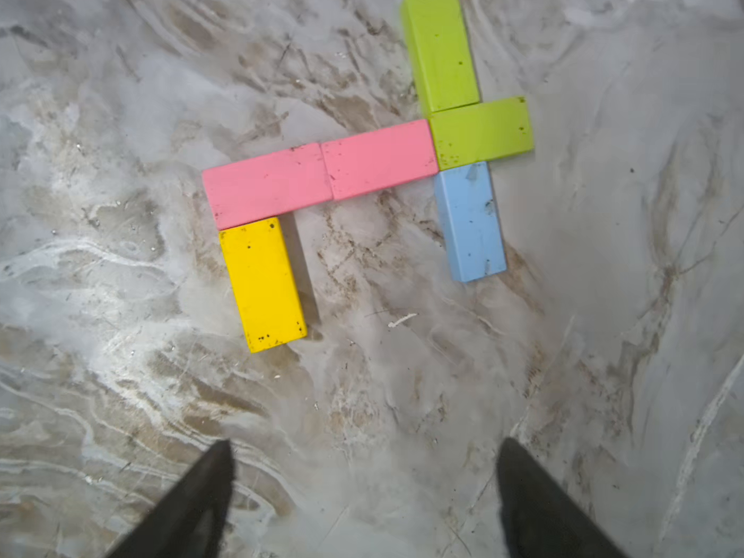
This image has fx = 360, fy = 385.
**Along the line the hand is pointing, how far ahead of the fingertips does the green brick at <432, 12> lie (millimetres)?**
166 mm.

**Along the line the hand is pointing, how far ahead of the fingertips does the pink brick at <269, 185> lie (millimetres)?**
115 mm.

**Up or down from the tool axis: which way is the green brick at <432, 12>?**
Up.

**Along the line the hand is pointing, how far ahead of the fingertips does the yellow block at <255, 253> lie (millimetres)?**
100 mm.

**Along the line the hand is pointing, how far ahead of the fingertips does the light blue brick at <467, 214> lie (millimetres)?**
129 mm.

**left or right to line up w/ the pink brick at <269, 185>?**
Left.

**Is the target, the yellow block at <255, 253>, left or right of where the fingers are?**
Left.

